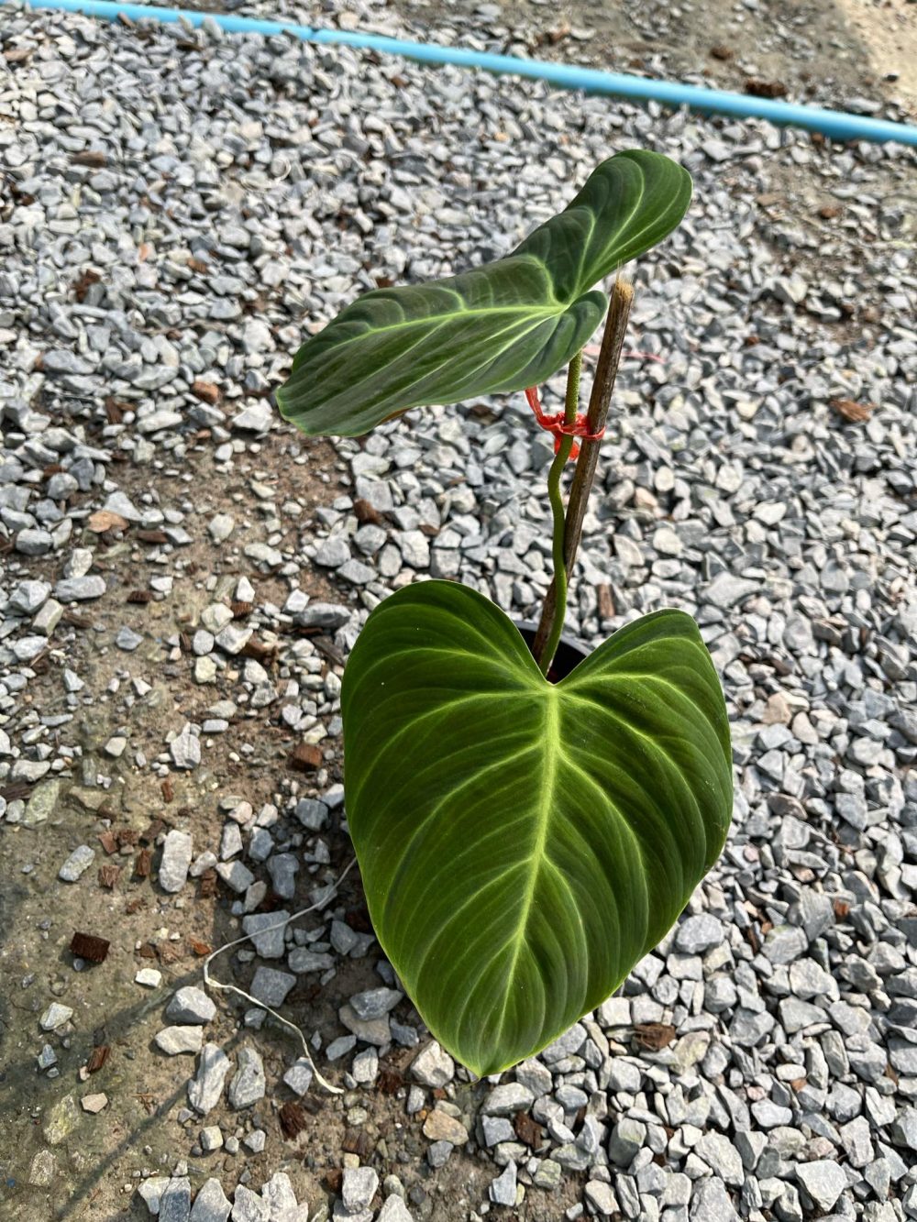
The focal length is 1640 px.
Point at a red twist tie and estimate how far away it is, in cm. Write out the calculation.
Position in the image: (561, 424)
Edge pixels: (526, 397), (601, 440)
Apparent size = √((601 − 526)² + (440 − 397)²) = 86 px
Actual size ≈ 4.8 cm
Distance from the camera = focal length × actual size ÷ apparent size = 1640 × 4.8 ÷ 86 = 91.5 cm
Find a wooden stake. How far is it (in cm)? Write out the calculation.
Position in the image: (591, 447)
Edge pixels: (539, 656), (627, 282)
Apparent size = √((627 − 539)² + (656 − 282)²) = 384 px
Actual size ≈ 21.9 cm
Distance from the camera = focal length × actual size ÷ apparent size = 1640 × 21.9 ÷ 384 = 93.5 cm
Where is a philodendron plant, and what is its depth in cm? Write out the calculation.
Position in the image: (461, 693)
Edge pixels: (505, 260), (527, 1052)
Apparent size = √((527 − 505)² + (1052 − 260)²) = 792 px
Actual size ≈ 41.9 cm
Distance from the camera = focal length × actual size ÷ apparent size = 1640 × 41.9 ÷ 792 = 86.8 cm
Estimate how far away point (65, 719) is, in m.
1.19
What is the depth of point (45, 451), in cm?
134.2
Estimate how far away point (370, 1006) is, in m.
1.09
